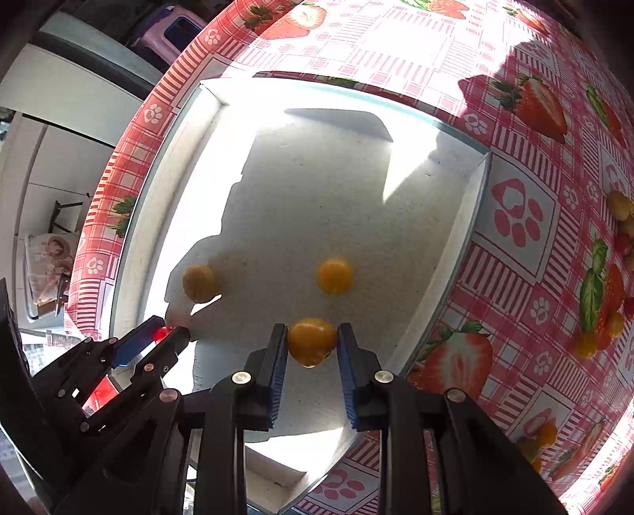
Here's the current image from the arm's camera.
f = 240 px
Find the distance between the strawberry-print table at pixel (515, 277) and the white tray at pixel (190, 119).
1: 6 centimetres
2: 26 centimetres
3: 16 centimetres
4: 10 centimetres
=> 2
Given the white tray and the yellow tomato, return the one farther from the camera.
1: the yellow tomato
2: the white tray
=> 2
